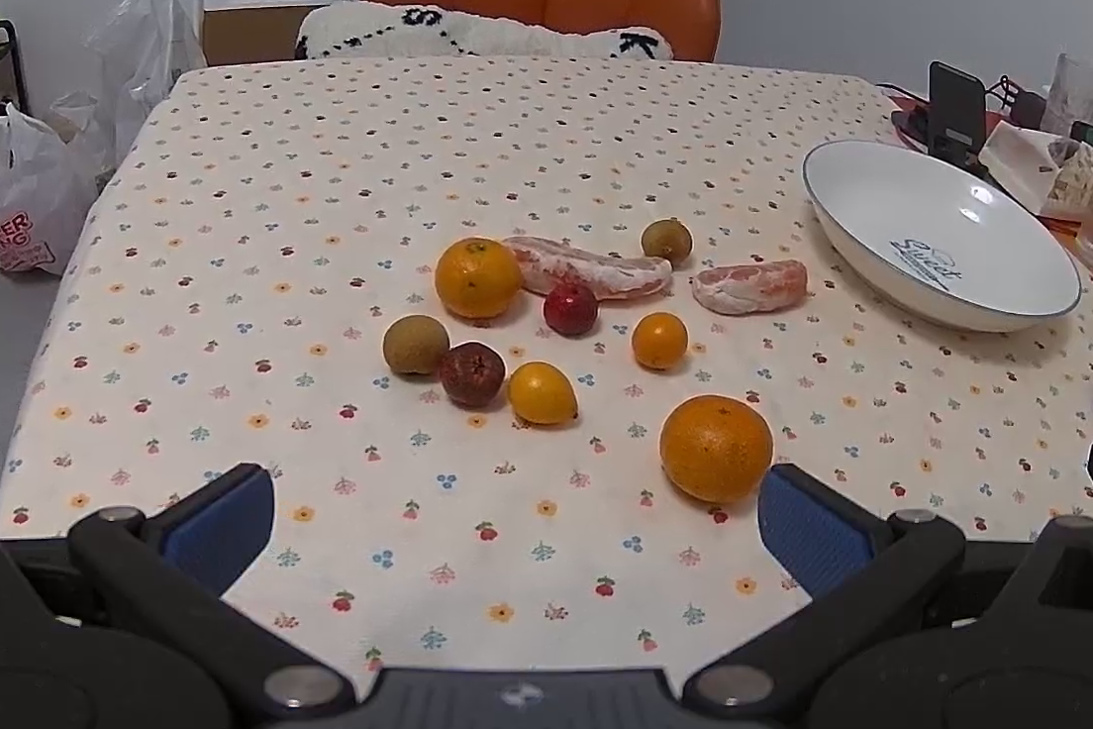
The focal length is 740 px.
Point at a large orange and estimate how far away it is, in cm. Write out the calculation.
Position in the image: (716, 445)
Edges: (691, 495), (738, 402)
Size in the image = √((738 − 691)² + (495 − 402)²) = 104 px
Actual size ≈ 3.9 cm
Distance from the camera = focal length × actual size ÷ size in the image = 740 × 3.9 ÷ 104 = 27.8 cm
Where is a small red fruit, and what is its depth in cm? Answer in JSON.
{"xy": [567, 306], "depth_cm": 33.7}
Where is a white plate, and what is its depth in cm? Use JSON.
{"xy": [925, 230], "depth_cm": 46.3}
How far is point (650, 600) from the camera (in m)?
0.235
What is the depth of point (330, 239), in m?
0.387
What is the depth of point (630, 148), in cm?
52.0
